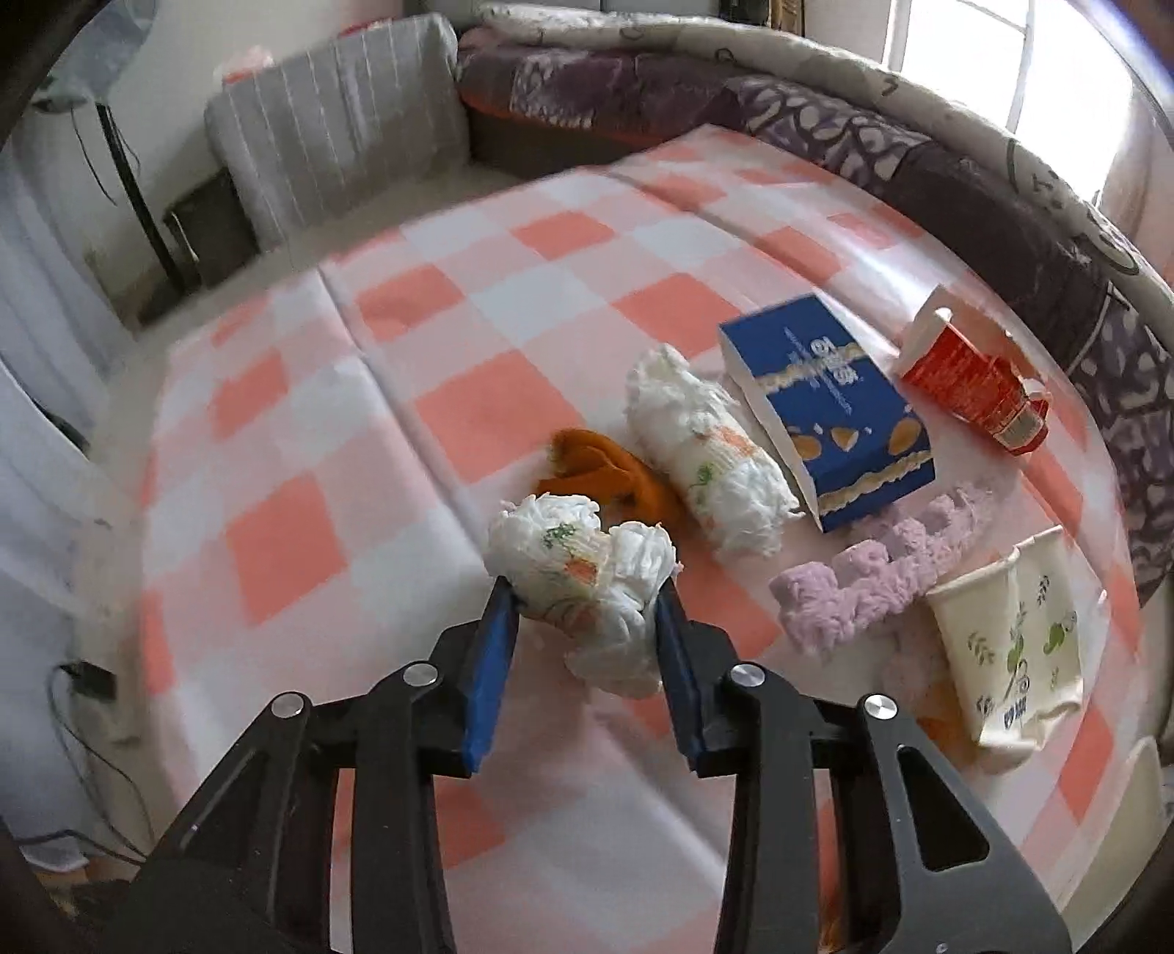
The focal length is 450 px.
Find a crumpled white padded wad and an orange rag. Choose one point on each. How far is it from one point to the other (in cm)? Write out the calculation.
Crumpled white padded wad: at (580, 557), depth ~ 10.9 cm
Orange rag: at (607, 470), depth ~ 14.7 cm
Gap across the image ~ 2.3 cm
Depth gap = 14.7 - 10.9 = 3.8 cm
Distance = sqrt(gap across the image**2 + depth gap**2) = sqrt(2.3**2 + 3.8**2) = 4.4 cm
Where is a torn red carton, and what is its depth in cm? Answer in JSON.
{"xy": [968, 383], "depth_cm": 16.2}
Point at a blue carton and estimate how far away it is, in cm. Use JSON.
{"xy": [836, 410], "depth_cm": 15.3}
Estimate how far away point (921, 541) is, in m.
0.13
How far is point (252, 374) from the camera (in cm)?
21.0
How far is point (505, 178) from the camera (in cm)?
94.3
